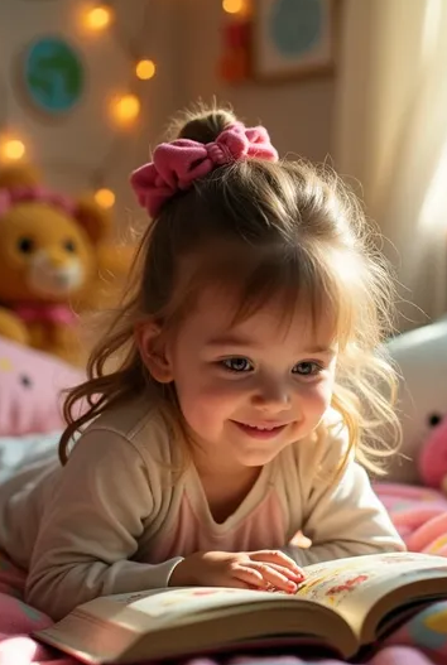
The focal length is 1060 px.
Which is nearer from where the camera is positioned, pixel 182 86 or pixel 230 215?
pixel 230 215

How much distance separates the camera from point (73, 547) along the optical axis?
1.08m

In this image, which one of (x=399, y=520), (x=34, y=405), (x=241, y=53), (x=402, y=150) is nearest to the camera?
(x=399, y=520)

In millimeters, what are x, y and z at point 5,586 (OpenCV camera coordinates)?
(-245, 286, 1190)

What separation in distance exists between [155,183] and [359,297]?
266 millimetres

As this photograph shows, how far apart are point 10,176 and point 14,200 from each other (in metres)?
0.08

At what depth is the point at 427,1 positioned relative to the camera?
220cm

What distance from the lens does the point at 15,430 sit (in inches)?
72.0

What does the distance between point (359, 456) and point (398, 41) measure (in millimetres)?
1258

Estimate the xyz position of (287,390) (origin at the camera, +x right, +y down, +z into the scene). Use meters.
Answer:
(0.06, 0.06, 1.06)

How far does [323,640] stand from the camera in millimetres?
844

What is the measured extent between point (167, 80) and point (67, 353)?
0.95 m

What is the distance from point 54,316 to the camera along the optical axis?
7.86ft

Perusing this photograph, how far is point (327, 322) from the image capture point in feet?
3.50

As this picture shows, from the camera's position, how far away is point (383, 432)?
71.2 inches

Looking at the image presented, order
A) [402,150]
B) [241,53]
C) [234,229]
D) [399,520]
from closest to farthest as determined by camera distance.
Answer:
[234,229] → [399,520] → [402,150] → [241,53]

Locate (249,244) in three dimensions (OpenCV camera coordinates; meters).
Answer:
(0.03, -0.09, 1.06)

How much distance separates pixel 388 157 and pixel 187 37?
913 millimetres

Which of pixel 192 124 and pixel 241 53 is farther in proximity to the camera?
pixel 241 53

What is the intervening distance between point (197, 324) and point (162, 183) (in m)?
0.20

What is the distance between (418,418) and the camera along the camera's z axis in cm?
171

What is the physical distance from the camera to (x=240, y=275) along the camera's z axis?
3.44 ft

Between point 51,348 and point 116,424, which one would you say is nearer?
point 116,424
